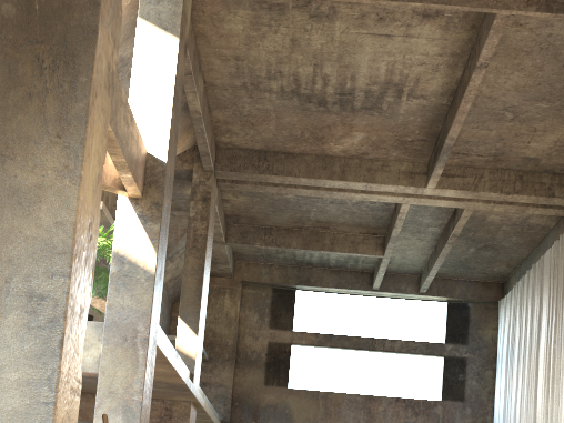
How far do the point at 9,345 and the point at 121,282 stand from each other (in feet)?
23.6

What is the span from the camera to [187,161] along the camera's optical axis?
21427 millimetres

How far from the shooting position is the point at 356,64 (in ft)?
57.2

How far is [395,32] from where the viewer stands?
16.3 meters

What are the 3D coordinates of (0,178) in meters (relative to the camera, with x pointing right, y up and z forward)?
(-1.75, 0.20, 6.23)

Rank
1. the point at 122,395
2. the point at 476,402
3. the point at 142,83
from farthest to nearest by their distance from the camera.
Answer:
1. the point at 476,402
2. the point at 142,83
3. the point at 122,395

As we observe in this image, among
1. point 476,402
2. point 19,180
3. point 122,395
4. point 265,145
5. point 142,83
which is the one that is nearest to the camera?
point 19,180

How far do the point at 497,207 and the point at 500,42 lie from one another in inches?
248

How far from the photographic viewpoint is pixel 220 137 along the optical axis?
68.9ft

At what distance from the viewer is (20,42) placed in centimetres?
651

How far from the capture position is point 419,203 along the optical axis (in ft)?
72.7

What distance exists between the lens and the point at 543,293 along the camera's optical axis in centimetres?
2406

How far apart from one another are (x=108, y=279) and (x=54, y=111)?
27.2 ft

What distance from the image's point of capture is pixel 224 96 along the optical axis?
1907 centimetres

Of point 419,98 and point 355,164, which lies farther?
point 355,164

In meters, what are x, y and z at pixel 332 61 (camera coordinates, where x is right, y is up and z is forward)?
(0.86, 2.49, 17.40)

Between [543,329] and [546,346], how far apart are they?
69 centimetres

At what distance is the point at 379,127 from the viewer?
779 inches

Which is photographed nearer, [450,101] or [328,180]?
[450,101]

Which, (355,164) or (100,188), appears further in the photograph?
(355,164)

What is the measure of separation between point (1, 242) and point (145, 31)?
27.9ft

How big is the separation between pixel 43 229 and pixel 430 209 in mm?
18683

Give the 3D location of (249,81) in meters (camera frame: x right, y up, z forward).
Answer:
(-0.59, 2.28, 18.40)
